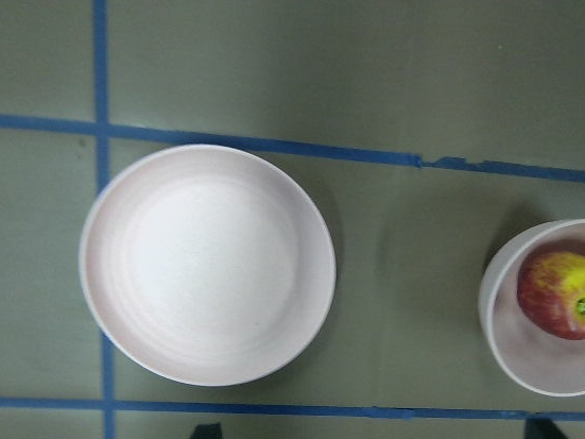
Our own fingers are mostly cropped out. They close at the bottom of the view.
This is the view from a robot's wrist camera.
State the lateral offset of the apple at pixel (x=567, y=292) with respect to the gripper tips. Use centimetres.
Right: 17.6 cm
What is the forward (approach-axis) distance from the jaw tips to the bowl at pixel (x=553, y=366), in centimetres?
About 27.6 cm
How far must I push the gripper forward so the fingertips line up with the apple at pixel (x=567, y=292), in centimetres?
About 23.3 cm
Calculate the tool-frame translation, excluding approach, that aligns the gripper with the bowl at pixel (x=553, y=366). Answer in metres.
Right: 0.188 m, then down: 0.071 m
